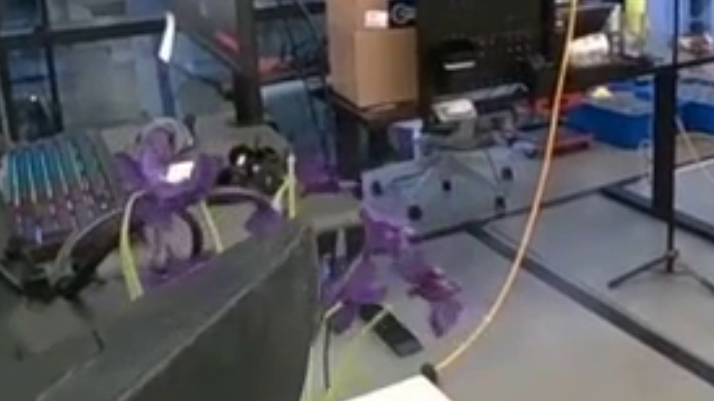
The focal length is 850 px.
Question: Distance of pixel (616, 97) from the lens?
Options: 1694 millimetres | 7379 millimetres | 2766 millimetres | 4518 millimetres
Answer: 4518 millimetres

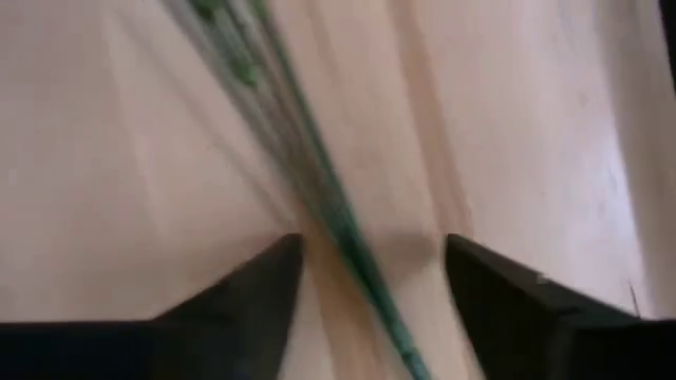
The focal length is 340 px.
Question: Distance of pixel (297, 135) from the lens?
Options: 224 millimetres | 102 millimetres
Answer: 102 millimetres

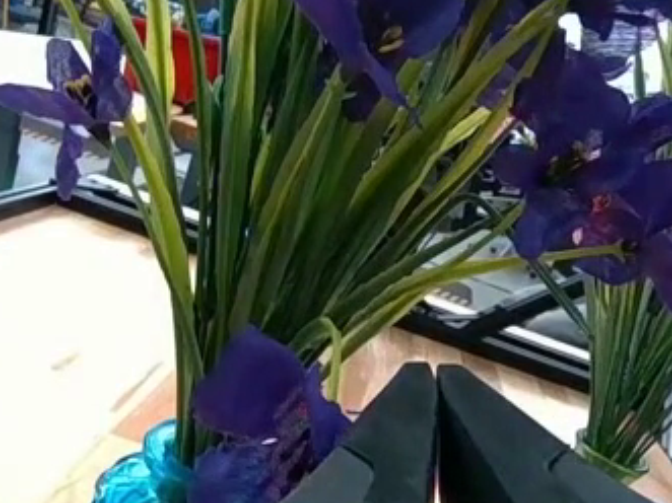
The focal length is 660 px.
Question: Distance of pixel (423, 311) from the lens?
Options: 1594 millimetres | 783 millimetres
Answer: 783 millimetres

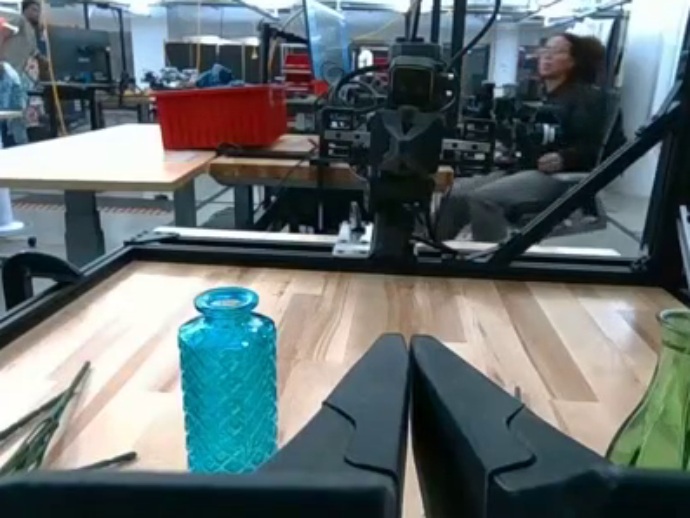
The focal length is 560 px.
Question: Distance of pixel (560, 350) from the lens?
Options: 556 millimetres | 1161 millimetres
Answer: 556 millimetres

